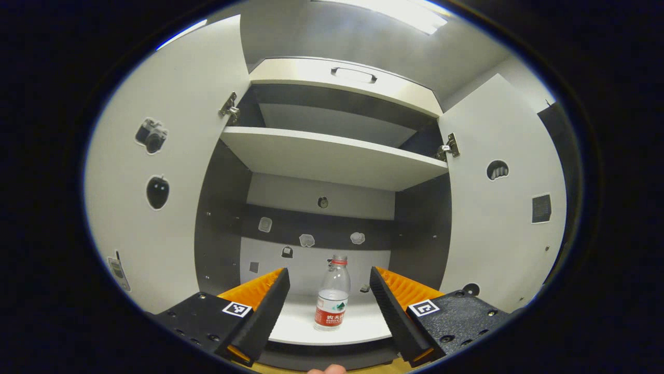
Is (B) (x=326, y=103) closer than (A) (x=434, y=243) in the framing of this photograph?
No

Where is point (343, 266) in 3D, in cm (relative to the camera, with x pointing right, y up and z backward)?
(2.4, -16.3, -28.2)

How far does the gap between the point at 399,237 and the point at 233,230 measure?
0.493 metres

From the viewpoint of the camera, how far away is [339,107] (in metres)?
0.375

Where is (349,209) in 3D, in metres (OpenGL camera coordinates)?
(0.059, -0.070, -0.524)

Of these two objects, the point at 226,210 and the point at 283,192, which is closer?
the point at 226,210

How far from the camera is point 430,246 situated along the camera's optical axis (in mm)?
319

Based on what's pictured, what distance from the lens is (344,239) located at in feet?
1.630

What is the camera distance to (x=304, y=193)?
512 mm

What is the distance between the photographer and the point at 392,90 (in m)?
0.313

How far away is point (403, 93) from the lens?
12.45 inches

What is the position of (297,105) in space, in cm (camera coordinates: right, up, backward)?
(-8.9, 25.4, -38.5)

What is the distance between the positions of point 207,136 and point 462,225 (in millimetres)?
470

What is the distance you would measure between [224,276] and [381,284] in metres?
0.403

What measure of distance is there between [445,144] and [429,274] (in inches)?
13.31

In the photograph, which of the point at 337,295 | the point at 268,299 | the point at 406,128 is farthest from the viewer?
the point at 406,128

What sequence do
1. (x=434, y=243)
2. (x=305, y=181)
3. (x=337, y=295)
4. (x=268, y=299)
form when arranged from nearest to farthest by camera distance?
(x=268, y=299)
(x=337, y=295)
(x=434, y=243)
(x=305, y=181)

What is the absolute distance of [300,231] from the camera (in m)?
0.482

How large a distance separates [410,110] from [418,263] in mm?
436

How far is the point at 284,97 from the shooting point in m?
0.347

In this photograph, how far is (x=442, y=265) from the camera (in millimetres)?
257

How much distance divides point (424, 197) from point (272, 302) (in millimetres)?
420

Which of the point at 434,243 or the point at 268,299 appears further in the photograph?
the point at 434,243
